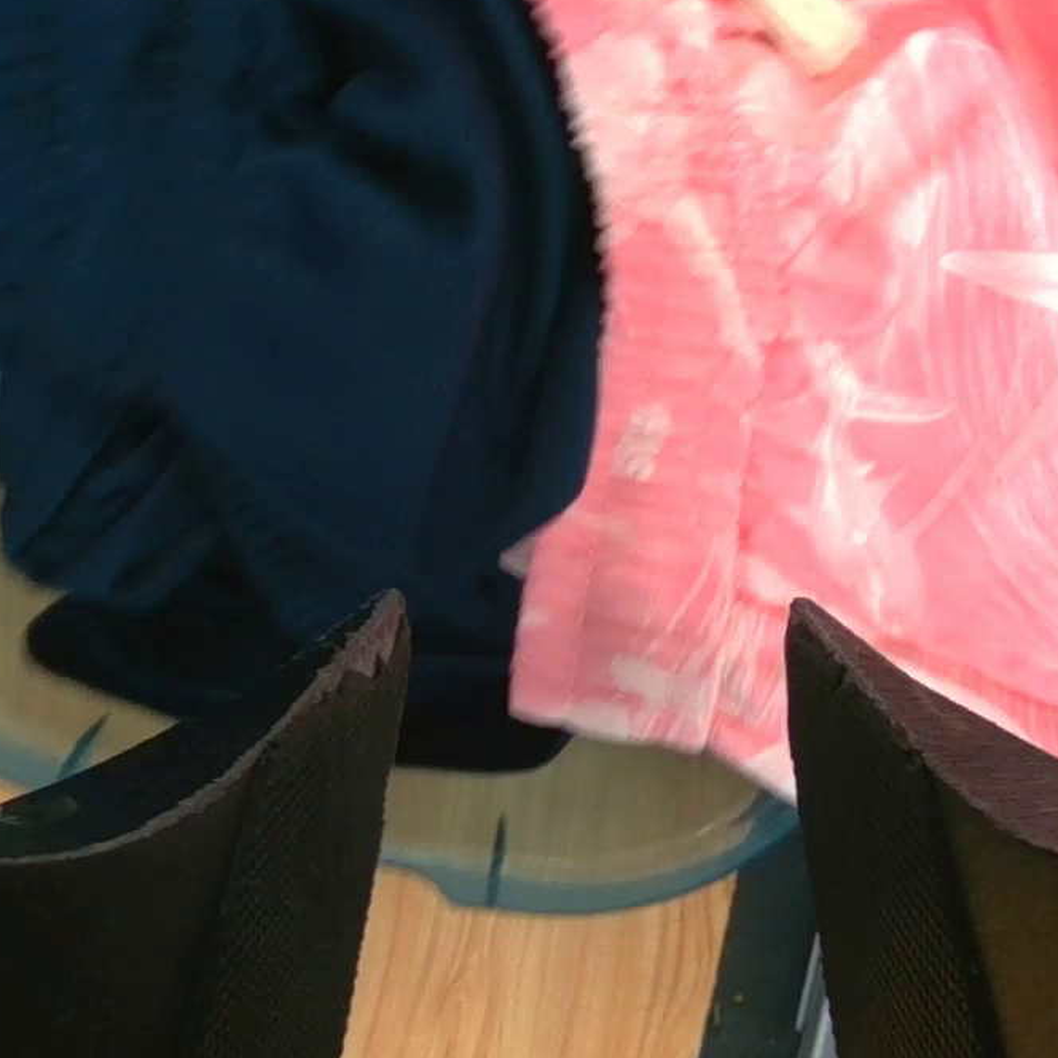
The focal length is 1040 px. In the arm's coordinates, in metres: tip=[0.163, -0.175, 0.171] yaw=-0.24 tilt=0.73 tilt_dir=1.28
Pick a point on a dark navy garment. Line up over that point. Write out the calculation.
Dark navy garment: pixel (271, 196)
Going straight down, the gripper lands at: (575, 481)
Offset right in the picture: about -0.058 m
Offset up in the picture: about 0.067 m
Picture right, in the arm's axes = (cos(yaw), sin(yaw)) = (cos(-0.24), sin(-0.24)) = (0.971, -0.238)
Picture up, in the arm's axes = (-sin(yaw), cos(yaw)) = (0.238, 0.971)
Move = offset right * picture right + offset up * picture up = -0.058 * (0.971, -0.238) + 0.067 * (0.238, 0.971) = (-0.040, 0.079) m
Target = tip + move = (0.163, -0.175) + (-0.040, 0.079) = (0.123, -0.096) m
Length of the move = sqrt((-0.040)^2 + 0.079^2) = 0.089 m
Lined up already (within 0.02 m)? 0.089 >= 0.02, so no
